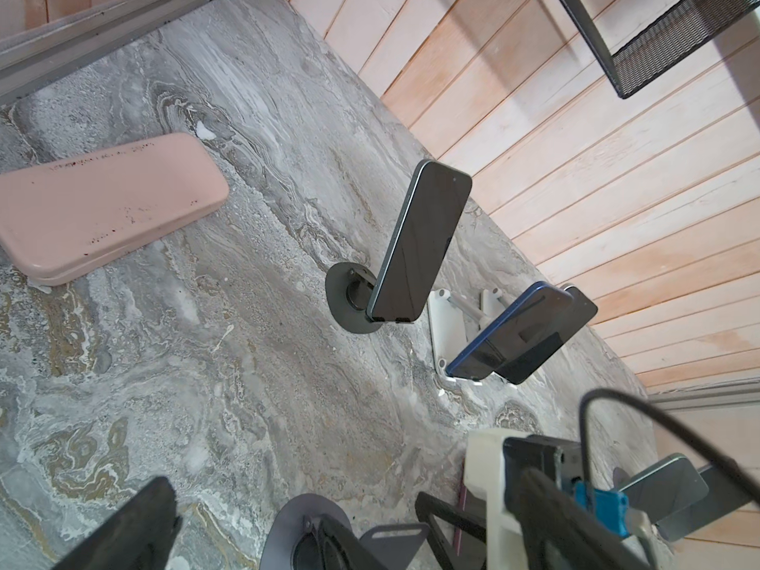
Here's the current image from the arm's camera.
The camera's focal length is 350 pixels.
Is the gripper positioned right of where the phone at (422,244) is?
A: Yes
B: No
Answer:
B
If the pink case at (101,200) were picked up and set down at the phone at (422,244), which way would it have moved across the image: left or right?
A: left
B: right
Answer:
B
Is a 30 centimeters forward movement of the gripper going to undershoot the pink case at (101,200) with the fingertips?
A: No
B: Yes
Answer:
A
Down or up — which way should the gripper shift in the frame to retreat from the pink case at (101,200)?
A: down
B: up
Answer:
A
